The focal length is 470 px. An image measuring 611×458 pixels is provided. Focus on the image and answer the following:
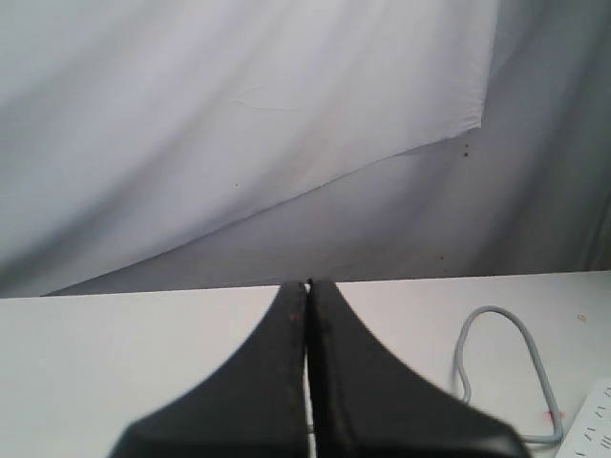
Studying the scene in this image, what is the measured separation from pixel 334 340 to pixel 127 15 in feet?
2.418

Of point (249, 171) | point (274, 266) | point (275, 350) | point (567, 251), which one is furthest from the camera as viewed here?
point (567, 251)

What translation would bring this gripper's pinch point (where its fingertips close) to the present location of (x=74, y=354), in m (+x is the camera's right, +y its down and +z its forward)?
(-0.261, 0.134, 0.418)

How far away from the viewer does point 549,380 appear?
0.567 meters

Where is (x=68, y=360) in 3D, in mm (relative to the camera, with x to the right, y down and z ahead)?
(-262, 170, 528)

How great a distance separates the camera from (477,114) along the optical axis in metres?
0.971

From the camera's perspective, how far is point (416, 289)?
74.5cm

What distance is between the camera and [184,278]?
0.970 m

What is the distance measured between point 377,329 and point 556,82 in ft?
2.268

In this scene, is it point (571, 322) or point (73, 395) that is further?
point (571, 322)

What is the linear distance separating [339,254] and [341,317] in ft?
3.196

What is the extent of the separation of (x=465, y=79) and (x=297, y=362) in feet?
3.097

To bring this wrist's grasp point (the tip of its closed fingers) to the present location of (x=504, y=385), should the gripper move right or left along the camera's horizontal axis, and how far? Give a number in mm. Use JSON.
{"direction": "right", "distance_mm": 230}

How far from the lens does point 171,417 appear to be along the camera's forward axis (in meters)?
0.059

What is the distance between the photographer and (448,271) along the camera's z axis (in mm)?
1167

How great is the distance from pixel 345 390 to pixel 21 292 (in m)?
0.958

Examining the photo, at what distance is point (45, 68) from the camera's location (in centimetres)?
69.9

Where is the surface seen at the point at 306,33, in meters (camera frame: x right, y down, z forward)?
(0.005, -0.294, 0.797)

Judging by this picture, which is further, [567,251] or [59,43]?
[567,251]

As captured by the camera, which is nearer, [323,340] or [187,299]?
[323,340]

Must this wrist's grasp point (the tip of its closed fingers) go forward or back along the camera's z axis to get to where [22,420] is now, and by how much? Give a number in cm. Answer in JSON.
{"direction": "forward", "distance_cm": 32.8}

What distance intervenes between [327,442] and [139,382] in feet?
1.628

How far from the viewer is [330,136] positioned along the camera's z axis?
0.912 m

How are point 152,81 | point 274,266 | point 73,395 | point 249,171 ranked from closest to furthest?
point 73,395
point 152,81
point 249,171
point 274,266

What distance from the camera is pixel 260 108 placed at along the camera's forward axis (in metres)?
0.841

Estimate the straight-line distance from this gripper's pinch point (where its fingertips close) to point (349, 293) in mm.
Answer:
606

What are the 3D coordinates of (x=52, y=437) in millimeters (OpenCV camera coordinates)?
(-229, 210, 433)
